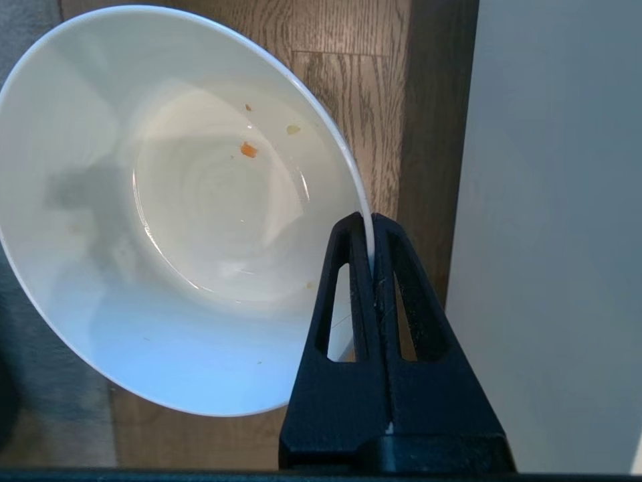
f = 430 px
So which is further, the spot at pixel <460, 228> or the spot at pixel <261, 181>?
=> The spot at pixel <460, 228>
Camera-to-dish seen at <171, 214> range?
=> 180 mm
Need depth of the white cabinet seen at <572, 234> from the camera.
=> 305 mm
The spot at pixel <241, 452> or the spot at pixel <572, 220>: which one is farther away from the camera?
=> The spot at pixel <241, 452>
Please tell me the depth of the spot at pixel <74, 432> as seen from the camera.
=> 656 mm
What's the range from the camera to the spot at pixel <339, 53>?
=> 559 mm
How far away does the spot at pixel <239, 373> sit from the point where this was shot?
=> 171 mm
